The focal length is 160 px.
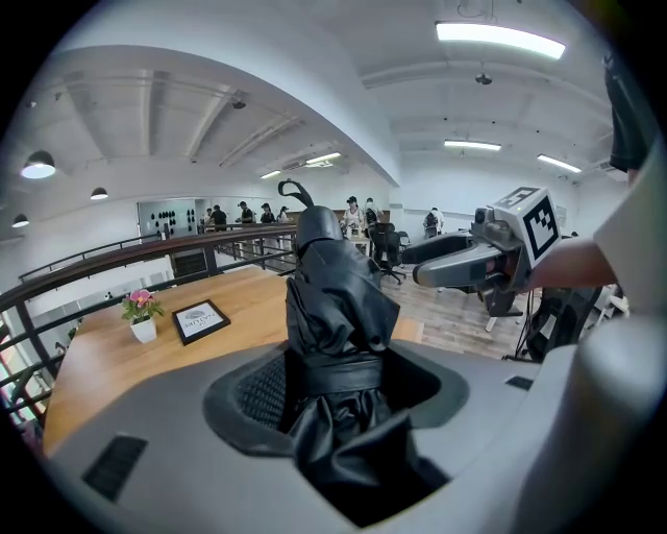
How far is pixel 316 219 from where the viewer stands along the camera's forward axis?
0.130 m

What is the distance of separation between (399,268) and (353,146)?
2.322m

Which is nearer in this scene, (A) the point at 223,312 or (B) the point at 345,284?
(B) the point at 345,284

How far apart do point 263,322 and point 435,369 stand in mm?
474

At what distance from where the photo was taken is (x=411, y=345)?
0.091m

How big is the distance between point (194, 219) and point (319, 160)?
5211 millimetres

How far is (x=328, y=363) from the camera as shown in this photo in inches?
3.21

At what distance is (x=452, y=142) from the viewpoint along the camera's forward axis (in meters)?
2.253

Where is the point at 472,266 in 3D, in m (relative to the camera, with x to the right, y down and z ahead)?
(0.143, 0.002, 0.131)

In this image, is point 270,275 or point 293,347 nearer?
point 293,347

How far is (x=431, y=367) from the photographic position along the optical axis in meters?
0.063

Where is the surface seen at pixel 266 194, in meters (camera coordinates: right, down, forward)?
(-2.464, -2.568, 5.208)

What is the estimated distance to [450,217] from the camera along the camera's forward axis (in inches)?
139.60

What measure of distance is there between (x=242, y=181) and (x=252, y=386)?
675.2cm

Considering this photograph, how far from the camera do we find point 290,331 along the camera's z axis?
0.097 m

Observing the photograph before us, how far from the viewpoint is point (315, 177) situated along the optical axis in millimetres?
4981

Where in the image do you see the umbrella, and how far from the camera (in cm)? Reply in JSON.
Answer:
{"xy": [334, 304], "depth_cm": 9.1}

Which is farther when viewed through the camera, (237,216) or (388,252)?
(237,216)
